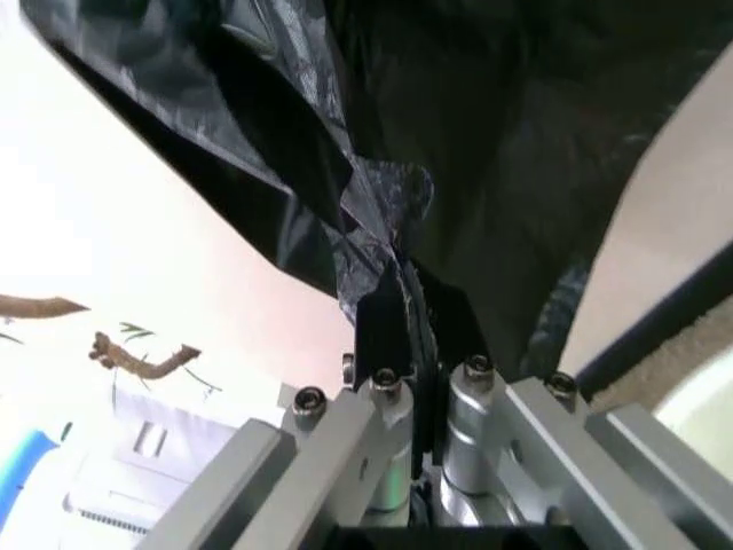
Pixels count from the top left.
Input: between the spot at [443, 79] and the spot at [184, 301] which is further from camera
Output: The spot at [184, 301]
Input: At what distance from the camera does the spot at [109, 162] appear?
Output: 47.9cm
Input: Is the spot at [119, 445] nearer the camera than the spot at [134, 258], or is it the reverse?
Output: The spot at [134, 258]
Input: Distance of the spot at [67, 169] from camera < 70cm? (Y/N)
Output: Y
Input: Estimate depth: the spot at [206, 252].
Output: 55.2cm
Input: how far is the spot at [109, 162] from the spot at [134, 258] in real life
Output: 13.7cm
